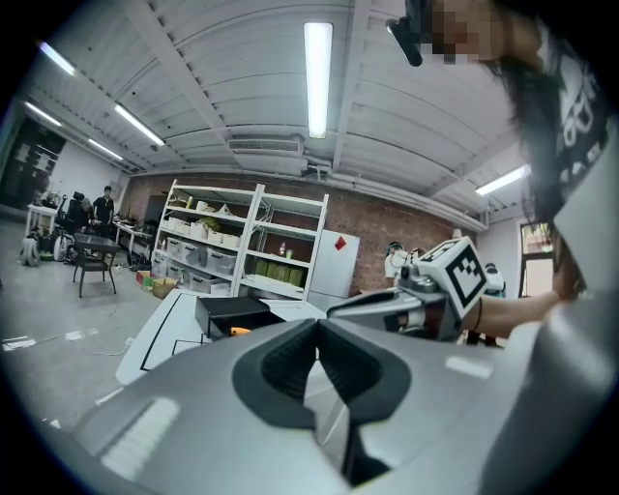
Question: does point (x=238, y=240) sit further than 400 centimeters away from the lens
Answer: Nope.

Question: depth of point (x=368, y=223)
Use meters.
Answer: 2.622

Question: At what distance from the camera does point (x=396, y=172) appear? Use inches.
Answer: 90.9

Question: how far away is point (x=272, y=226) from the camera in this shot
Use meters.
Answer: 2.011

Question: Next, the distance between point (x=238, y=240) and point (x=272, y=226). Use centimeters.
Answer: 53.7

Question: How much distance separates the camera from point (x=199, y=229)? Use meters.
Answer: 2.037

